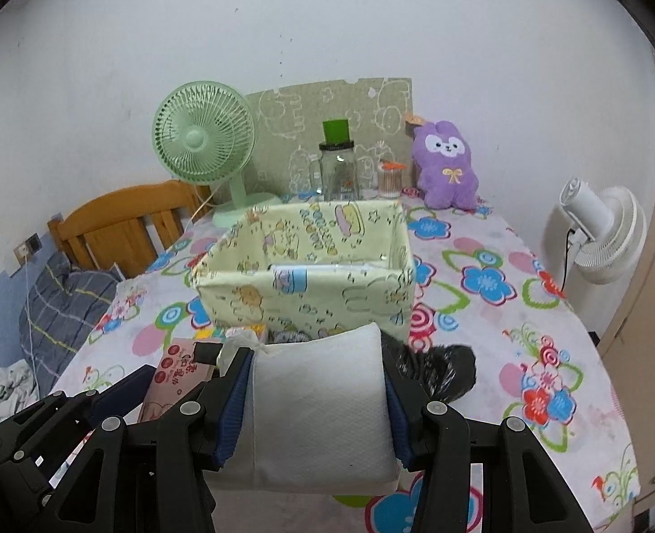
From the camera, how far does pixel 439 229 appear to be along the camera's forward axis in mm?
463

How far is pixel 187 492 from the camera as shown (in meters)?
0.039

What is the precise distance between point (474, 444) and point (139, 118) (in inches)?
37.73

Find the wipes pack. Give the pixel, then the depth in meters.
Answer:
[176,372], 0.136 meters

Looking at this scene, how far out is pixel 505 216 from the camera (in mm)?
671

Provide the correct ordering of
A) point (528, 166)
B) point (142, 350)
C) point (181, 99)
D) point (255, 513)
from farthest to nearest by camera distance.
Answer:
point (528, 166) → point (181, 99) → point (142, 350) → point (255, 513)

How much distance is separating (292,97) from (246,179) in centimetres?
25.8

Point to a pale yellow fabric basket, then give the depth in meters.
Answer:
(311, 268), 0.214 meters

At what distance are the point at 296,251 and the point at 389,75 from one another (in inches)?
19.48

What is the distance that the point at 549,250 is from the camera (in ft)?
2.280

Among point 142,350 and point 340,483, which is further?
point 142,350

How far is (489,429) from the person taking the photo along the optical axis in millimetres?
66

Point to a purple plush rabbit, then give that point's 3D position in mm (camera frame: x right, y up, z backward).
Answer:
(446,165), at (248, 213, -514)

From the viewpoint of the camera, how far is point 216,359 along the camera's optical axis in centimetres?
14.3

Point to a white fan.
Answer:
[603,232]

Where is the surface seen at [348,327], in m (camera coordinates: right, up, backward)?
(0.019, -0.054, -0.241)

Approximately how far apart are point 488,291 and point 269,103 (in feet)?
2.045

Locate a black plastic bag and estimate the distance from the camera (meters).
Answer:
[439, 370], 0.200 meters

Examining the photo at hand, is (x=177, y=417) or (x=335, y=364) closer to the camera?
(x=177, y=417)

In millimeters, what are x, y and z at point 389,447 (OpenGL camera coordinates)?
(21, -59, -76)

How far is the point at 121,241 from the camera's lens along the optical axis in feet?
2.696

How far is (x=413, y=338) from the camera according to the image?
0.888 ft
